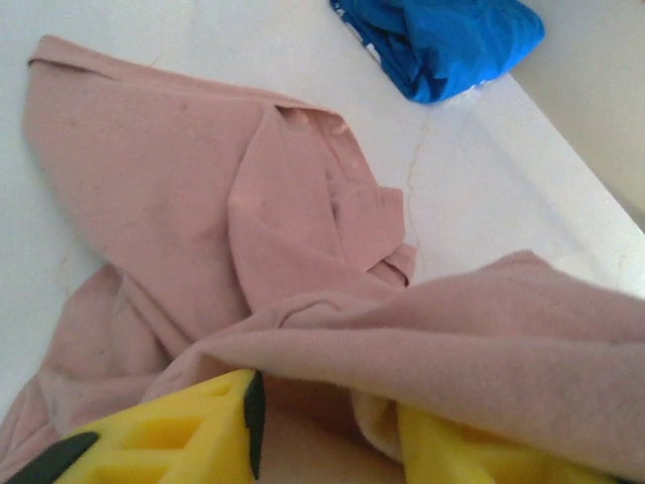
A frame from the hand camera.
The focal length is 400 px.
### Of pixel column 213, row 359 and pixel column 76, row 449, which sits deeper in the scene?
pixel column 213, row 359

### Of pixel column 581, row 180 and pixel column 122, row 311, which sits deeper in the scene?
pixel column 581, row 180

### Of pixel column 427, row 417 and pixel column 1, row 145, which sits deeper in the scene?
pixel column 1, row 145

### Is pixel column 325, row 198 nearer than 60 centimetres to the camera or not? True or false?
true

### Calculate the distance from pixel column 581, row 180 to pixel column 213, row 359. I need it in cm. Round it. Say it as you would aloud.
fifty-three centimetres

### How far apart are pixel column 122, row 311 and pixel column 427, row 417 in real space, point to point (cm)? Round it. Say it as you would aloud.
nineteen centimetres

